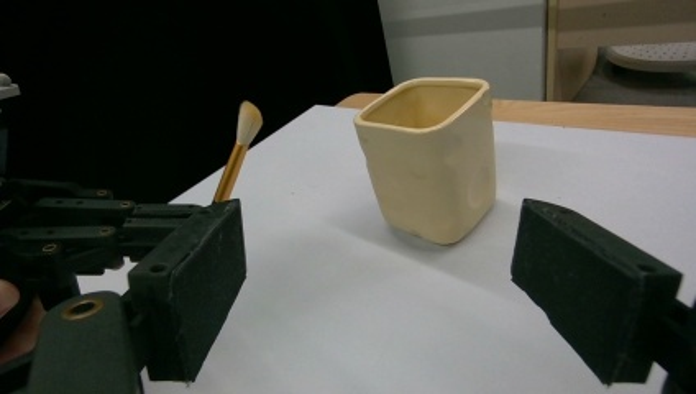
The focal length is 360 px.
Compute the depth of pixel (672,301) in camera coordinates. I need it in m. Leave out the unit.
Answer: 0.064
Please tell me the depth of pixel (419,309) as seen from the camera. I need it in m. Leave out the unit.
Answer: 0.249
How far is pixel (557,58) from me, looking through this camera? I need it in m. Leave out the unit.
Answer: 1.284
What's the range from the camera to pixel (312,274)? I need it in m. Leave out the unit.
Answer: 0.306
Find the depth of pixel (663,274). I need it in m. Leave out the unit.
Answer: 0.062
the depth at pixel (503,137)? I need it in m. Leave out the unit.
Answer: 0.390
